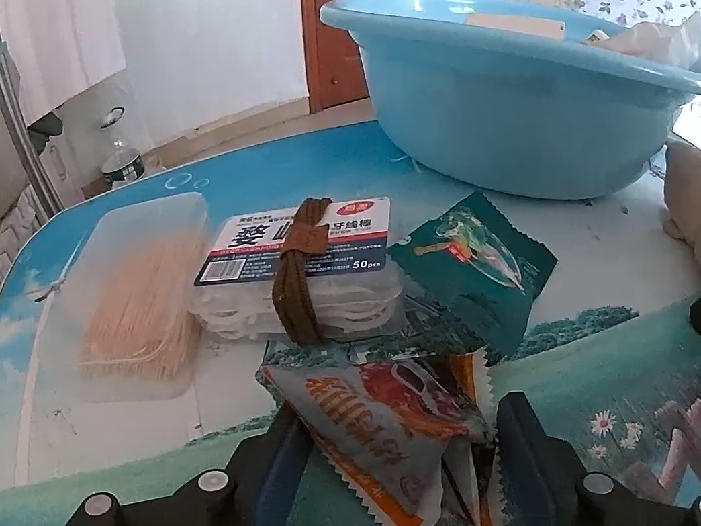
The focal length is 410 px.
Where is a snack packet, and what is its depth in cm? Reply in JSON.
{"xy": [470, 260], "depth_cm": 13.7}
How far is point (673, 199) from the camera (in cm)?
19.0
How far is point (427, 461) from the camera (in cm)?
9.6
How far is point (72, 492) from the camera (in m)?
0.098
